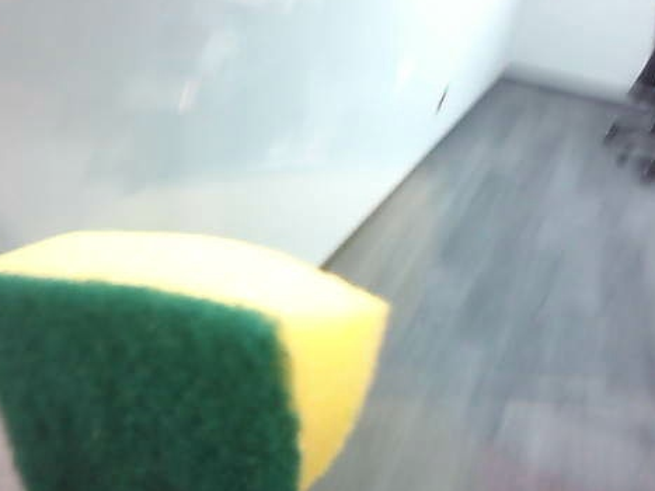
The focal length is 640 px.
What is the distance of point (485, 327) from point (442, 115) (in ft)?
5.778

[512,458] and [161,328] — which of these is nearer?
[161,328]

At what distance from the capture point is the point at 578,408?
191.4cm

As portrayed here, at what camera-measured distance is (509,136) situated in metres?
4.371

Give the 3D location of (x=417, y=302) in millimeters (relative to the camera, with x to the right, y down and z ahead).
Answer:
(323, 205, 2307)

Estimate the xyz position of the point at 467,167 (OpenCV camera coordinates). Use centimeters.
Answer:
(80.2, -44.4, 371.9)

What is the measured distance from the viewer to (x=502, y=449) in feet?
5.589

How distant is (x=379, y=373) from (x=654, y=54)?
3.758 meters

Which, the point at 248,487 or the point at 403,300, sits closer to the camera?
the point at 248,487

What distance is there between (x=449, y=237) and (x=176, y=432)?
281.1cm

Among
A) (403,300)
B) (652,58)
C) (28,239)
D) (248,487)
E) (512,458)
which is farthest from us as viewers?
(652,58)

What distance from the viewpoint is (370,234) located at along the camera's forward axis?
2730 mm

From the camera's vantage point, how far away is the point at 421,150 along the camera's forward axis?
3461 mm

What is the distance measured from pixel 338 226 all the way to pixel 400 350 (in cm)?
57.2

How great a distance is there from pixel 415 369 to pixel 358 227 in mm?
932

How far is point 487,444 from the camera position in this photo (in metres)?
1.711

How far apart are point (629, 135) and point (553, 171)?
3.970 feet

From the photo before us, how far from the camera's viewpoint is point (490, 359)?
2056 mm

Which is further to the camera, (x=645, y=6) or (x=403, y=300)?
(x=645, y=6)

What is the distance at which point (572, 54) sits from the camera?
17.158 feet

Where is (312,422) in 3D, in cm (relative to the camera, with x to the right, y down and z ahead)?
(-0.2, 2.4, 8.7)

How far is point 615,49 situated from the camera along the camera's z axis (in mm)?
5032

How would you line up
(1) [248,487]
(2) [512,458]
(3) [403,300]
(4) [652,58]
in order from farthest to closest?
(4) [652,58] > (3) [403,300] > (2) [512,458] > (1) [248,487]
